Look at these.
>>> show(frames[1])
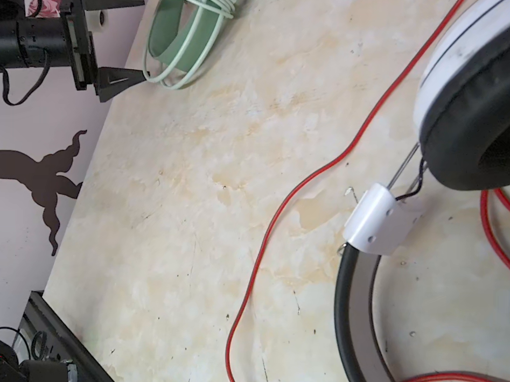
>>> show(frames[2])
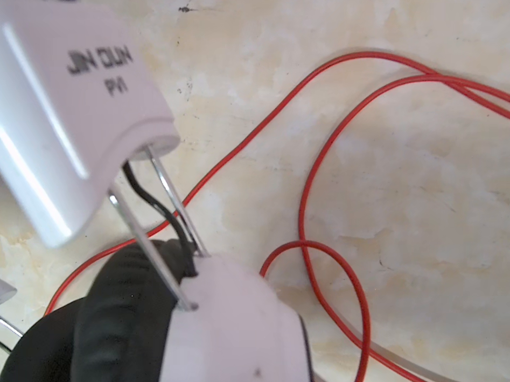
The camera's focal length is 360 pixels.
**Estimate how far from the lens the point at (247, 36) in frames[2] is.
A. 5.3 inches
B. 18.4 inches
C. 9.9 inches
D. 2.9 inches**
C

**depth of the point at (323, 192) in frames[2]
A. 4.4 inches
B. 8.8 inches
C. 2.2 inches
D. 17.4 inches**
B

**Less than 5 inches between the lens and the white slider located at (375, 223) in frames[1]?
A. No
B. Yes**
A

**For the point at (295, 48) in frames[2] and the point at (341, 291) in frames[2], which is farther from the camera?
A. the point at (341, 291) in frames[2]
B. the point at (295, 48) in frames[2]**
B

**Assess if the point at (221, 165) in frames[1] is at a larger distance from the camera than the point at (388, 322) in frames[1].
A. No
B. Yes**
B

